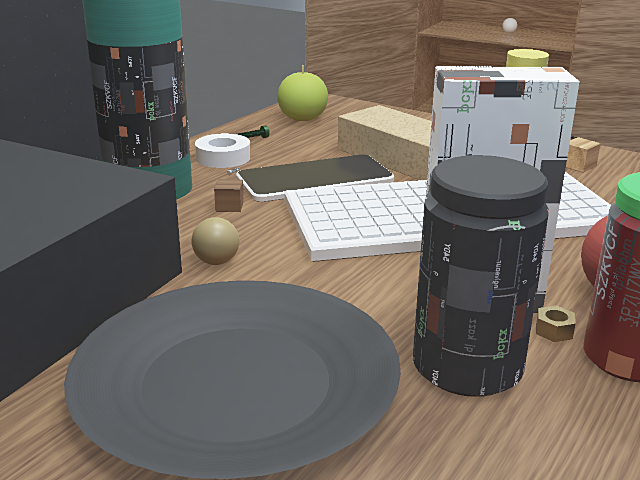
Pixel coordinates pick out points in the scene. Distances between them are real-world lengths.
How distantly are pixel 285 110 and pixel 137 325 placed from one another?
1.666 feet

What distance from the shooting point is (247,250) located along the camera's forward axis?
68.2cm

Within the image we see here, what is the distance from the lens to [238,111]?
3743mm

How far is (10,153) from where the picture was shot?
648 mm

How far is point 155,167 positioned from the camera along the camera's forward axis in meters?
0.75

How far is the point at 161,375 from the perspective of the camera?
510mm

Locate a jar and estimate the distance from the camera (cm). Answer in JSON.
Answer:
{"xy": [479, 273], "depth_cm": 45.4}

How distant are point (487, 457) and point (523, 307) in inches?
3.61

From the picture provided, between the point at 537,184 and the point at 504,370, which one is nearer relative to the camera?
the point at 537,184

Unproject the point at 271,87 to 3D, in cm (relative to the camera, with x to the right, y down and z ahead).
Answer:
(-25.7, -80.9, 413.5)

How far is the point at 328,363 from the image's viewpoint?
0.52 meters

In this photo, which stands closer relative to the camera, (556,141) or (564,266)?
(556,141)

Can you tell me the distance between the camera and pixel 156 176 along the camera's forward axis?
0.60 meters

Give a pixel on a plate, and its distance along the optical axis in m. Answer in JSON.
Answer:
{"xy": [232, 379], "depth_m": 0.507}

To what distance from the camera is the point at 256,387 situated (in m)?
0.50

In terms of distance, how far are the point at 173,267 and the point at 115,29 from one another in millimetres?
227

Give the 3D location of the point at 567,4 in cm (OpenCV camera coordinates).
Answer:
(67.7, -64.4, 213.2)

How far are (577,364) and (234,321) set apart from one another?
242 millimetres

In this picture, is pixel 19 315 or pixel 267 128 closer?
pixel 19 315
